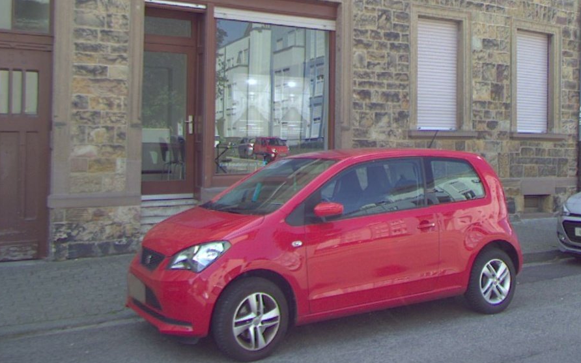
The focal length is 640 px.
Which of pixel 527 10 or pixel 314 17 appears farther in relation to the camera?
pixel 527 10

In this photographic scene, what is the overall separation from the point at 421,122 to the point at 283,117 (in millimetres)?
2583

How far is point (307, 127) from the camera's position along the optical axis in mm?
11464

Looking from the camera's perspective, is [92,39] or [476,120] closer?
[92,39]

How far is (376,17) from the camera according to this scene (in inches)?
386

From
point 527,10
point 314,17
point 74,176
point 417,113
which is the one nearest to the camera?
point 74,176

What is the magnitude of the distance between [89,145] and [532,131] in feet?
25.6

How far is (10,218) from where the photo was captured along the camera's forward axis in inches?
307

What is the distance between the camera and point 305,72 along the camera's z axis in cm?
1151

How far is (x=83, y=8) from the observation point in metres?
7.75

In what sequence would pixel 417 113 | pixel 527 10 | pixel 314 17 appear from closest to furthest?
pixel 314 17
pixel 417 113
pixel 527 10

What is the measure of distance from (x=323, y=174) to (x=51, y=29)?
14.1 feet

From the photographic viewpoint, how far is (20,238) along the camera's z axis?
7.81m

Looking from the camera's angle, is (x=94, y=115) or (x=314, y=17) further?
(x=314, y=17)

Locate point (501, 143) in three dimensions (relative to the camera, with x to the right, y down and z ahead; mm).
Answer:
(3773, -654, 11296)

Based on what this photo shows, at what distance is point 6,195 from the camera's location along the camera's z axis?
7.74 metres

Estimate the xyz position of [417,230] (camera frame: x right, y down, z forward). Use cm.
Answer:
(107, 39, 536)

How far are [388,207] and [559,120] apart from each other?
8.11 meters

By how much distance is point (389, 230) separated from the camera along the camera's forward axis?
5183 millimetres

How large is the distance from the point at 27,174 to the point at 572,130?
973 centimetres

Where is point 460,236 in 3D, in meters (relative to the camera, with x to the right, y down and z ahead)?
(1.49, 0.46, 5.60)

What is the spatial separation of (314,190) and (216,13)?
4583 millimetres

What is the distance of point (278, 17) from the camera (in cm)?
920
